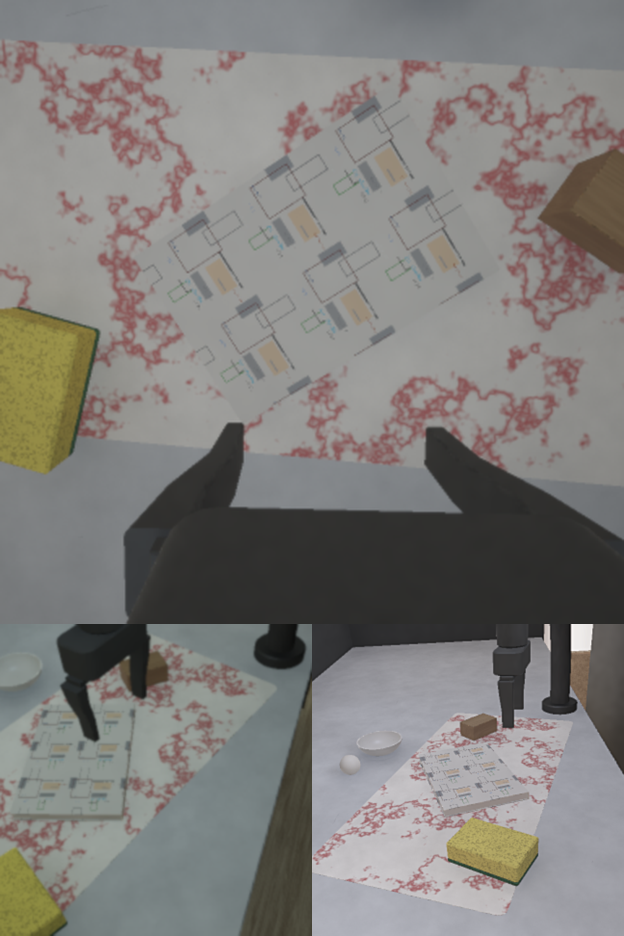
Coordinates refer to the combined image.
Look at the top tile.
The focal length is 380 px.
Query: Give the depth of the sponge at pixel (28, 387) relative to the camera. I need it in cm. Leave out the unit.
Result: 25.3
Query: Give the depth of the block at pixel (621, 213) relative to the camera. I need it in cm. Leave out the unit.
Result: 25.9
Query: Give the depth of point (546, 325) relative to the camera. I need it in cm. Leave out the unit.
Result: 30.0
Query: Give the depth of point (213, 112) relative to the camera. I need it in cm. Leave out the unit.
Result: 27.3
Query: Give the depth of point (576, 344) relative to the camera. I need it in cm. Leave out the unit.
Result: 30.2
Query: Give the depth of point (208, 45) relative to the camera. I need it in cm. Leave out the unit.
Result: 26.9
